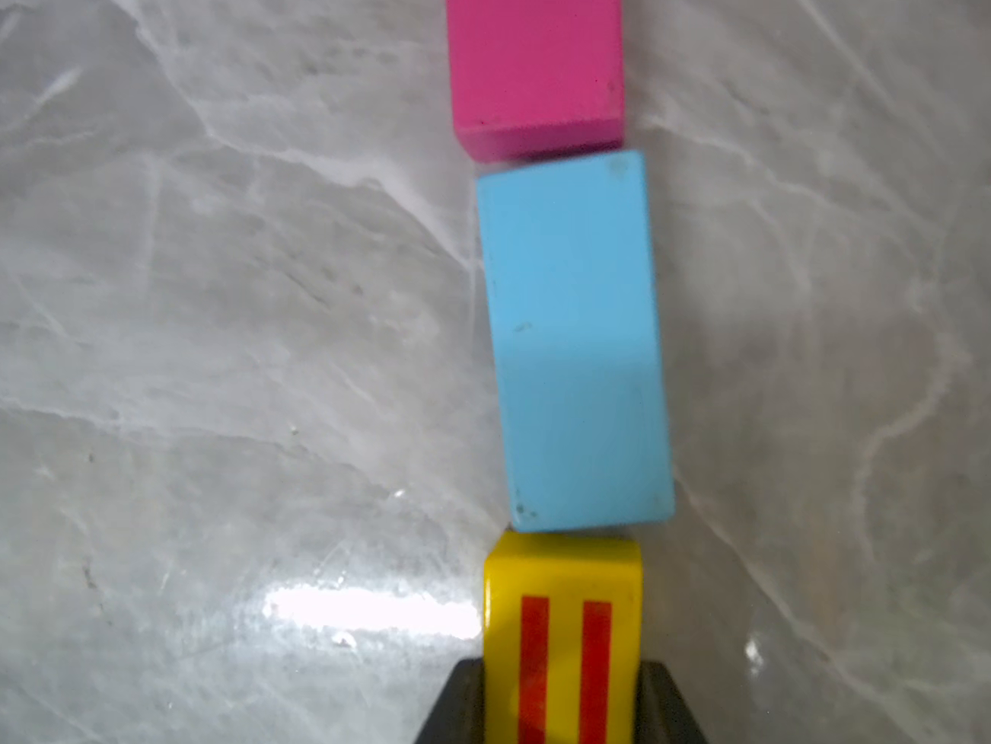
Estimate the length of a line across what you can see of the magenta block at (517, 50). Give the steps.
Actual size ≈ 2.8 cm
Edge pixels: (448, 53), (622, 47)
Apparent size = √((622 - 448)² + (53 - 47)²) = 174 px
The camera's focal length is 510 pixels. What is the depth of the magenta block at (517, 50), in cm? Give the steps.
Distance from the camera = focal length · actual size / apparent size = 510 · 2.8 / 174 = 8.2 cm
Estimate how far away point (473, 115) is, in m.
0.084
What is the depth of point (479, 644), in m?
0.108
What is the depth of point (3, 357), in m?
0.112
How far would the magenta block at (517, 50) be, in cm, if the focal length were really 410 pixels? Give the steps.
Distance from the camera = focal length · actual size / apparent size = 410 · 2.8 / 174 = 6.6 cm
